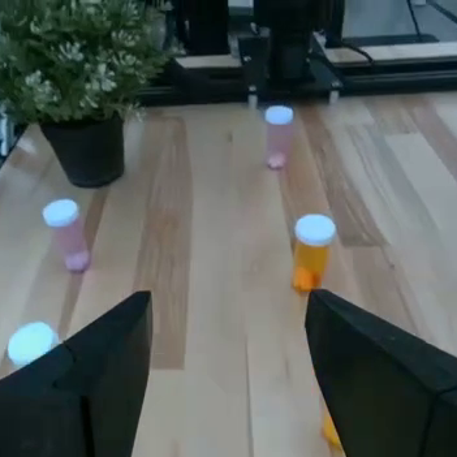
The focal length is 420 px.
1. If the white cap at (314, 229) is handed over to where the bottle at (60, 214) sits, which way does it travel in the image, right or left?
left
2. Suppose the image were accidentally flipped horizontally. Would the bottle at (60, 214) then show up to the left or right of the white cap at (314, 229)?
right
